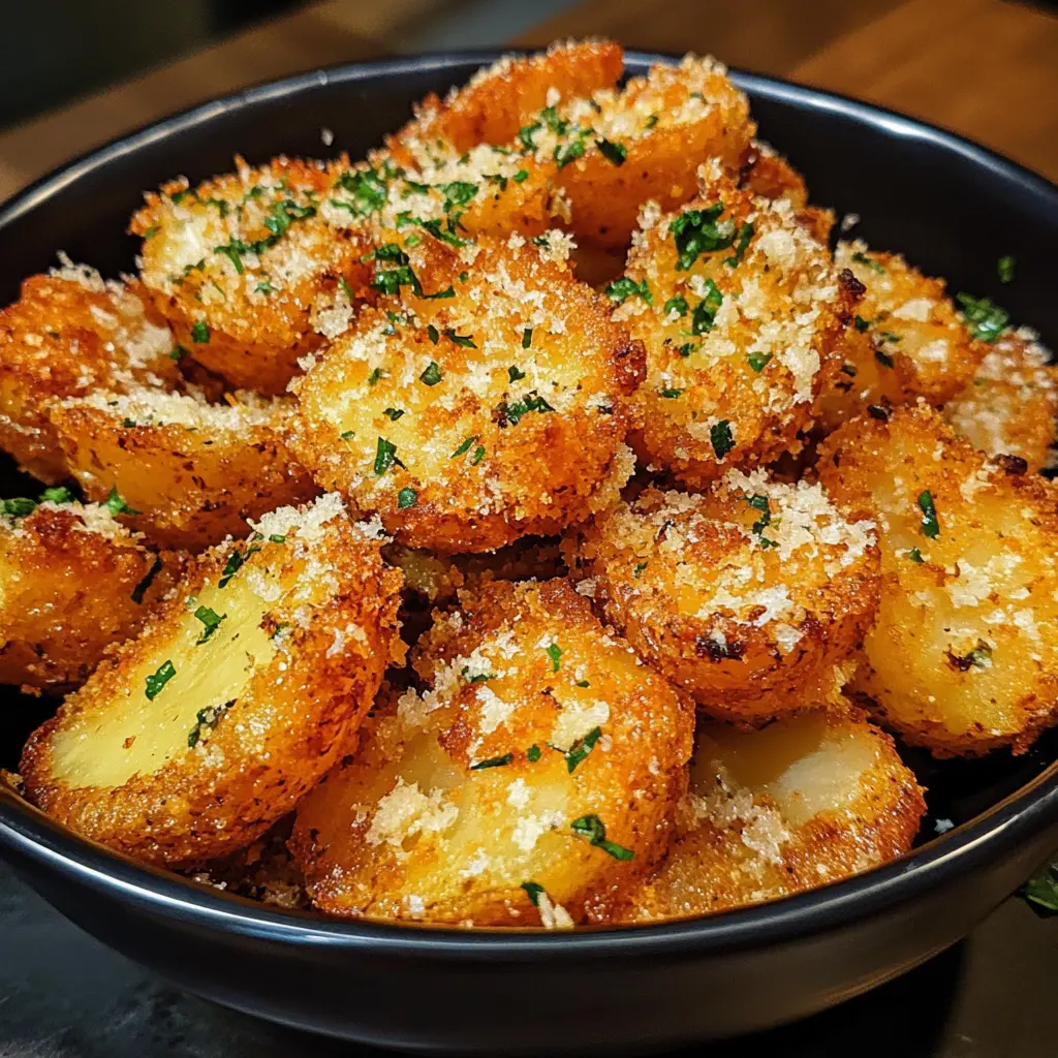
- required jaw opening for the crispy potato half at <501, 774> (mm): 40
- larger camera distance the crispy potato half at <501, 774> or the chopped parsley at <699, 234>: chopped parsley
